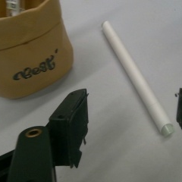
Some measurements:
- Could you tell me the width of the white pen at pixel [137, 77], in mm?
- About 12 millimeters across.
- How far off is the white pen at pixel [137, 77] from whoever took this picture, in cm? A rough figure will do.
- 16 centimeters or so.
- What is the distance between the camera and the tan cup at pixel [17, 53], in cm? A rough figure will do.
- Approximately 11 centimeters.
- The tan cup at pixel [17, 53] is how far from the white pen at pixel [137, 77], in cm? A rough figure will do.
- That's roughly 10 centimeters.
